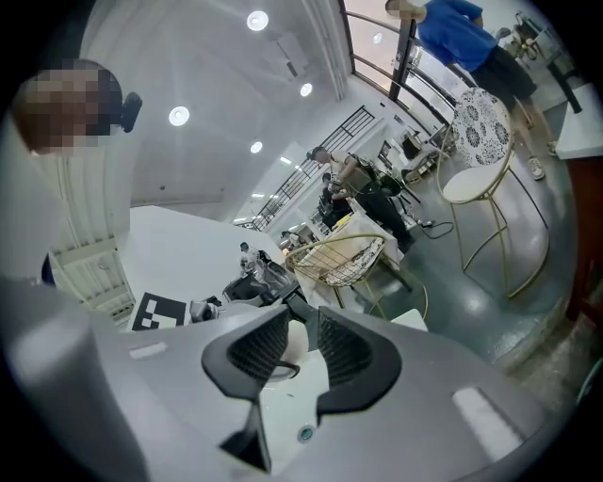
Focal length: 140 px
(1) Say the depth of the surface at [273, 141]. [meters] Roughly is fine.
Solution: 5.3
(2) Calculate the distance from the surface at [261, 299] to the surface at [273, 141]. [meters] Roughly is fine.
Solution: 6.0
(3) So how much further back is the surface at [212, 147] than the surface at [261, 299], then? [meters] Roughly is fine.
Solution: 2.3
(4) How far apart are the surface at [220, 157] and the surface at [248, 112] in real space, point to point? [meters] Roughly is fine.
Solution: 1.9
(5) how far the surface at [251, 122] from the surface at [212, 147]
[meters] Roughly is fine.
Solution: 1.6
